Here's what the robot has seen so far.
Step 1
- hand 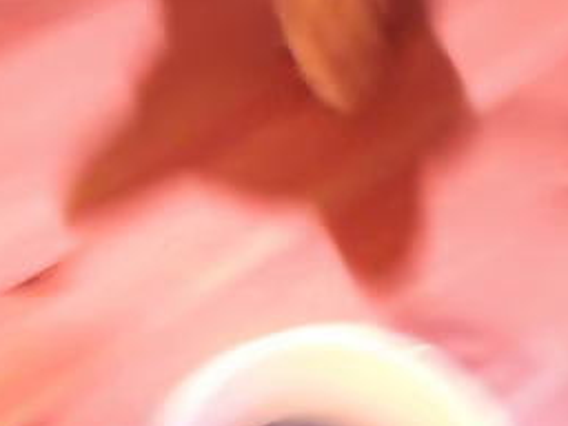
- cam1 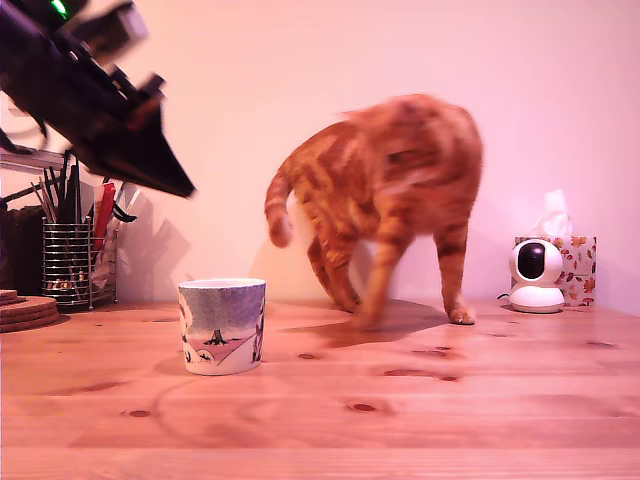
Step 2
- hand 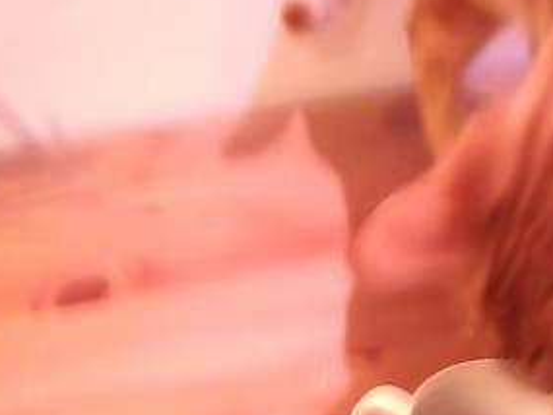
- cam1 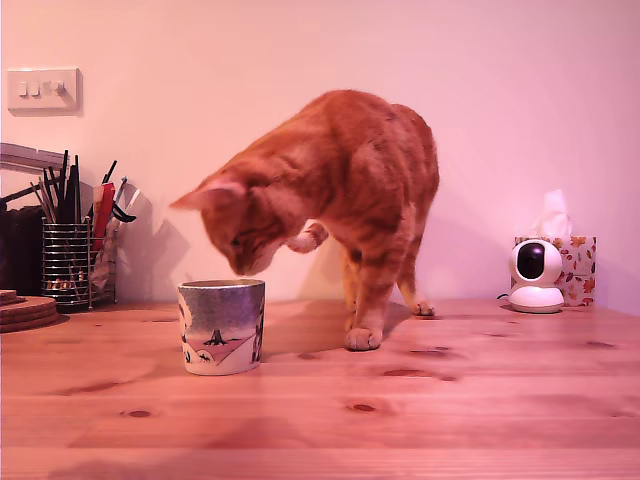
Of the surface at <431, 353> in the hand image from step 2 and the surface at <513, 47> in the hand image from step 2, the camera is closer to the surface at <431, 353> in the hand image from step 2.
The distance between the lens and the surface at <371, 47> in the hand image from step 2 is 791 mm.
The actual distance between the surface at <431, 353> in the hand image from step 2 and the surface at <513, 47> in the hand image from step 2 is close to 391 mm.
